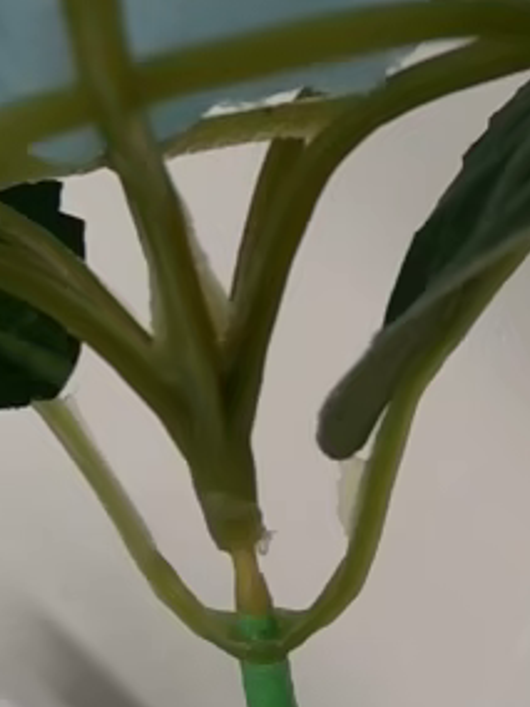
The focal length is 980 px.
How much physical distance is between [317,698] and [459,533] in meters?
0.078

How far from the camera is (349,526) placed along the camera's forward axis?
345mm

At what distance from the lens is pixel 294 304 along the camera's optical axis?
0.353 metres

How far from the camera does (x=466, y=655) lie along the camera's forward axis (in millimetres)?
334

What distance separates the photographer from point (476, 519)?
0.336 meters

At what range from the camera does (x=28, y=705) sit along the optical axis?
32.8 centimetres

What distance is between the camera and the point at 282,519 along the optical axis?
1.151 ft

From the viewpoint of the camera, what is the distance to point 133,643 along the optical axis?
0.360 m

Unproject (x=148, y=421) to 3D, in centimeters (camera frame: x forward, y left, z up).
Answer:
(36.4, 4.3, -2.6)

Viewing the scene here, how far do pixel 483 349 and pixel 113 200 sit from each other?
14.8 cm

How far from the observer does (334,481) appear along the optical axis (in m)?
0.347

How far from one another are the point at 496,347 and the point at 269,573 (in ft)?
0.374

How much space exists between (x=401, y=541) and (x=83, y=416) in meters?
0.127

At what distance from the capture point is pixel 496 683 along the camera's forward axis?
1.088ft

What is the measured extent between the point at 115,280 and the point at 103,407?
0.048 m

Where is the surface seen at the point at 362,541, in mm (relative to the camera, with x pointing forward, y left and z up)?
(343, -34, -67)

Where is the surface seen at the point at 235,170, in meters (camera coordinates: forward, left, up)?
(0.359, 0.011, 0.067)
